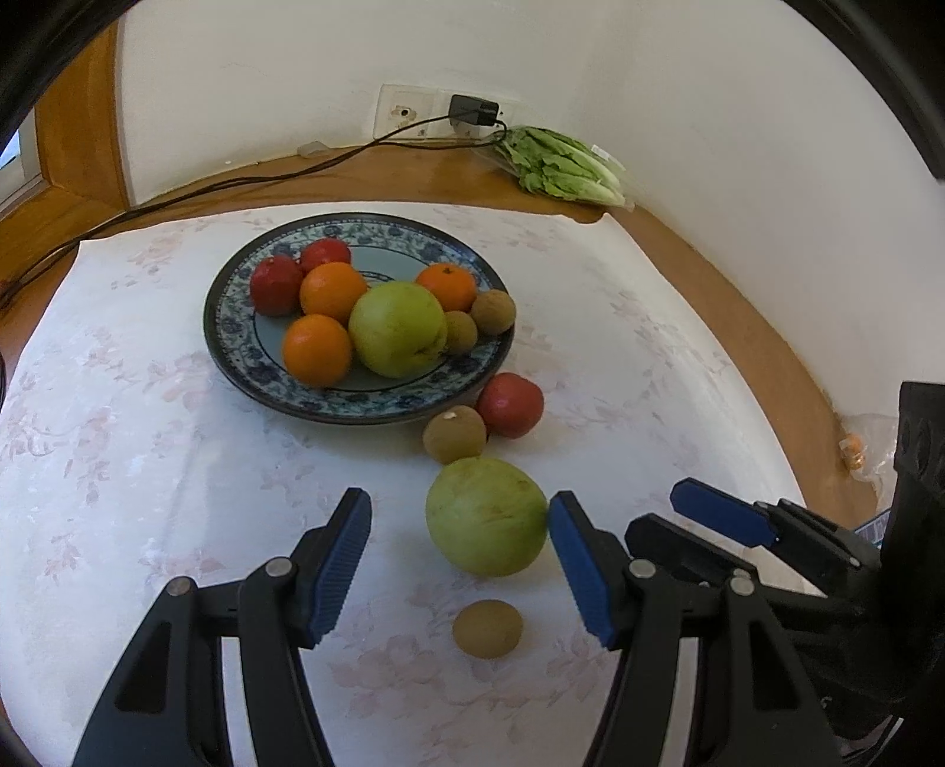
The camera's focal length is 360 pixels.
I'm curious how wide the tomato near (x=510, y=406) is. (in inches) -> 1.2 inches
To grasp the green apple near (x=398, y=323), what opening width is needed (inches)? -> 1.6 inches
quick check: the green apple near (x=398, y=323) or the patterned plate closer to cam? -> the green apple
How far away from the viewer does the kiwi near (x=454, y=435) sit (inches)? -> 5.8 inches
Based on this photo, what's the distance between the kiwi near (x=454, y=435) and the patterned plate near (x=388, y=246) (inches)? -> 6.3 inches
